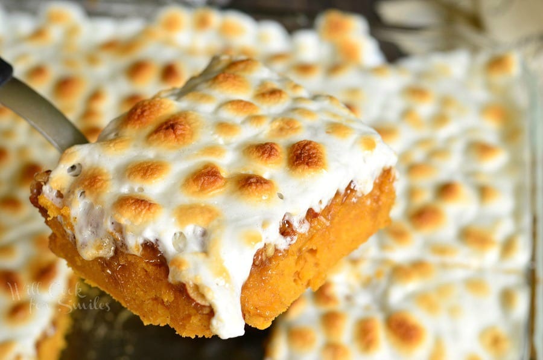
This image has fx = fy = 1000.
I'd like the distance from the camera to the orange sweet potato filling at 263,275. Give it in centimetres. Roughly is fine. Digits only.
25
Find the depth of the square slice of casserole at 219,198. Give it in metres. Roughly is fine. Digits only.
0.25
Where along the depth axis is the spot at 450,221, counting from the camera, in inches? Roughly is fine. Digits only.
13
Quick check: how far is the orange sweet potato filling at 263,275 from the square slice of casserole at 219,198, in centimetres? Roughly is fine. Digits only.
2
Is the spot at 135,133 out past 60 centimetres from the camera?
no
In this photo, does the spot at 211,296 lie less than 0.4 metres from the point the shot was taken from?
yes
